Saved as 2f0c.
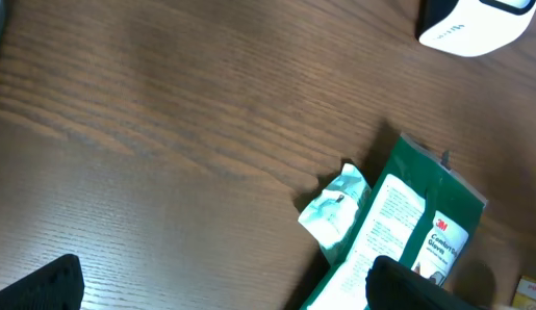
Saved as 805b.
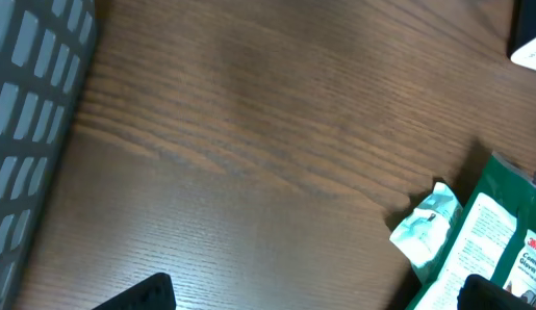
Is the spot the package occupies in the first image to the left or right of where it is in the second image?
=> left
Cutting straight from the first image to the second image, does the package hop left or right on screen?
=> right
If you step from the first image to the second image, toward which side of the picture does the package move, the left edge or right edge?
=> right edge
